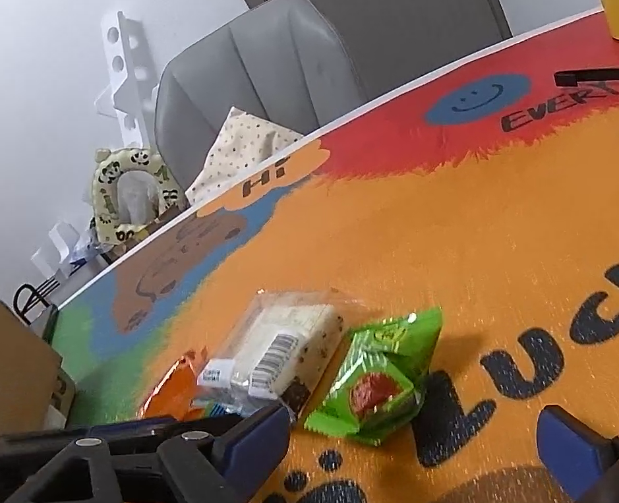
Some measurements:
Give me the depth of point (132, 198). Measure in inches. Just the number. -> 70.6
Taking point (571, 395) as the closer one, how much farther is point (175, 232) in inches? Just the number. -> 15.0
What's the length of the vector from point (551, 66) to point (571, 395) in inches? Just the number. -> 13.3
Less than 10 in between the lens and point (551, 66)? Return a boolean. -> False
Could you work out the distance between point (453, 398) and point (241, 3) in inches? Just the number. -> 74.7
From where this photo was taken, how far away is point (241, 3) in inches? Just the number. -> 68.6
